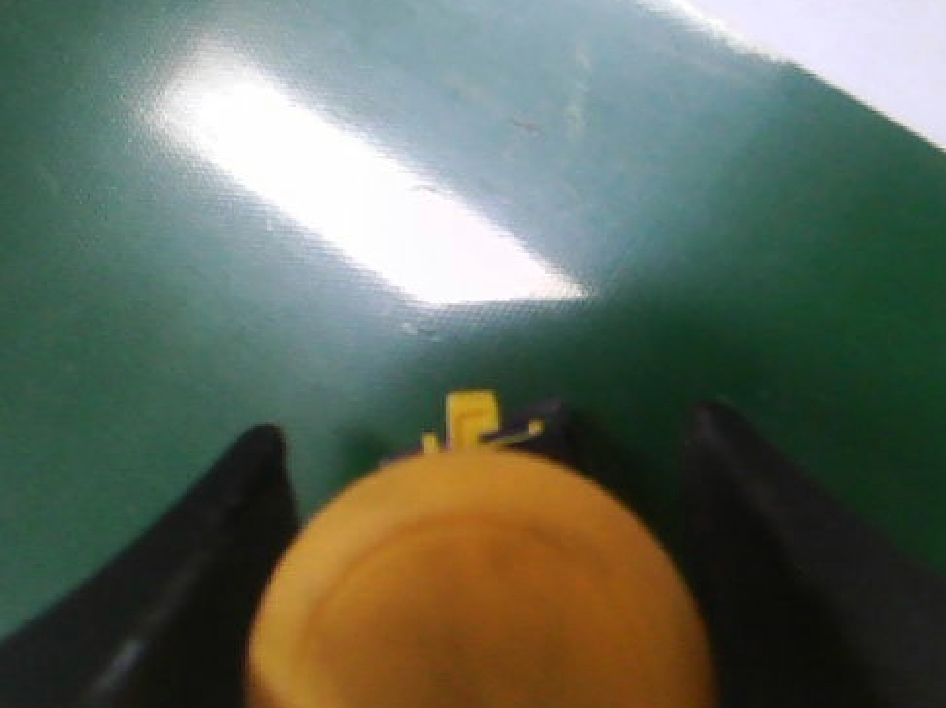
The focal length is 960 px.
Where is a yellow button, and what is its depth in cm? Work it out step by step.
Position in the image: (479, 601)
Endpoints: (269, 584), (682, 584)
Size in pixels = 682 - 269 = 413 px
True size ≈ 3.8 cm
Depth = focal length * true size / size in pixels = 960 * 3.8 / 413 = 8.8 cm
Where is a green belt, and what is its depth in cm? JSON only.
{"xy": [250, 174], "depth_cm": 15.7}
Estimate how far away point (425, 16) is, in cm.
15.8
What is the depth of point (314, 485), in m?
0.15
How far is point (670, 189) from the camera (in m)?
0.15
